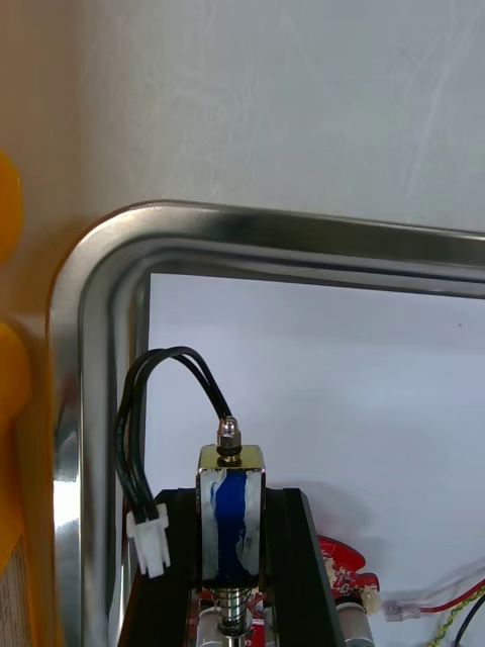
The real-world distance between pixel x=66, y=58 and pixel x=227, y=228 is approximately 8.4 centimeters.
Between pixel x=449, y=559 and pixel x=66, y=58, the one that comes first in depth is pixel x=66, y=58.
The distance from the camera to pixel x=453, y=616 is 20.2 centimeters.
